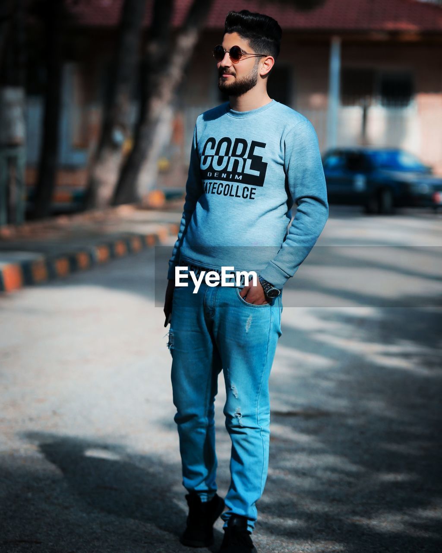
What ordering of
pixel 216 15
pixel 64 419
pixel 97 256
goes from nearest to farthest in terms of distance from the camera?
pixel 64 419 < pixel 97 256 < pixel 216 15

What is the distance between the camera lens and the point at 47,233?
1330cm

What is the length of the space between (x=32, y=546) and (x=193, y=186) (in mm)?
1458

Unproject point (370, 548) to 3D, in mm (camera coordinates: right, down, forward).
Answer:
(557, 1015, 3414)

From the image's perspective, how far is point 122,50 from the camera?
1695cm

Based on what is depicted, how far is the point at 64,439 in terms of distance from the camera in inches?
184

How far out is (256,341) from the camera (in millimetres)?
3211

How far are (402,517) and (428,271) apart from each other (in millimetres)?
7771

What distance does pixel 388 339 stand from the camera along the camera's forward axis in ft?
24.1

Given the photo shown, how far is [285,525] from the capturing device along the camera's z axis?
364 centimetres

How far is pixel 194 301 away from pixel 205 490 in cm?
73

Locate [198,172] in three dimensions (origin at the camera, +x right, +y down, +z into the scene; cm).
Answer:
(-8, -38, 337)

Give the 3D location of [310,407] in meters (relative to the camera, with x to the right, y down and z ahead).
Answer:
(0.53, 0.77, 5.36)

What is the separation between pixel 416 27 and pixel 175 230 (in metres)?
14.6

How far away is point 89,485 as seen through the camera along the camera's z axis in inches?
159

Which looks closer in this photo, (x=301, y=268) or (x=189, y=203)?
(x=189, y=203)

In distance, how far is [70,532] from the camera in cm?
352

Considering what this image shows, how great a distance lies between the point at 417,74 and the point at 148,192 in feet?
39.8

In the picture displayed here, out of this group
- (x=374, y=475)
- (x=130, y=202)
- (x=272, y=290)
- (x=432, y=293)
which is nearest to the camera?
(x=272, y=290)

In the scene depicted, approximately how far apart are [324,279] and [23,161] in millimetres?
5632

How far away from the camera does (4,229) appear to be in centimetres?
1319

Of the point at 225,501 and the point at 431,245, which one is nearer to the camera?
the point at 225,501

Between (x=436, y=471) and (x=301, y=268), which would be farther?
(x=301, y=268)
